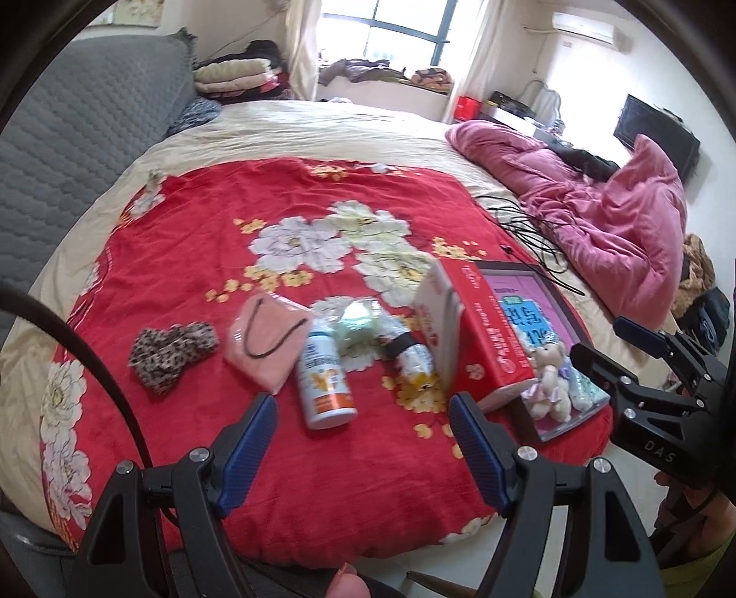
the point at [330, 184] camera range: 0.596 meters
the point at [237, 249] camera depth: 0.414 meters
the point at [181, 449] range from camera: 0.203 meters
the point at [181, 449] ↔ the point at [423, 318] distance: 0.321 meters
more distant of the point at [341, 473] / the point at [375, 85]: the point at [375, 85]
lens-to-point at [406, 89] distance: 2.361 meters
